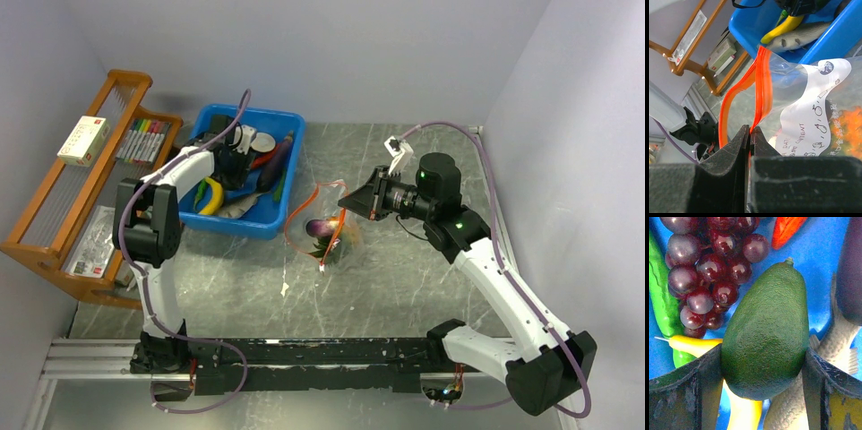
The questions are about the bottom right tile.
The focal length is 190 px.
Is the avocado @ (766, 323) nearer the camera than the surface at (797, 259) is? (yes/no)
yes

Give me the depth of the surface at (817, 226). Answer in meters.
Somewhere near 0.151 m.

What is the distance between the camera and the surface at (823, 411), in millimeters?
Maybe 79 mm.

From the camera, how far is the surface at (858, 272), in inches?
It's about 4.7 in away.

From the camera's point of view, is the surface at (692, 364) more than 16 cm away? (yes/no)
no

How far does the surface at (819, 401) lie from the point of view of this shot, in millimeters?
Around 84 mm.

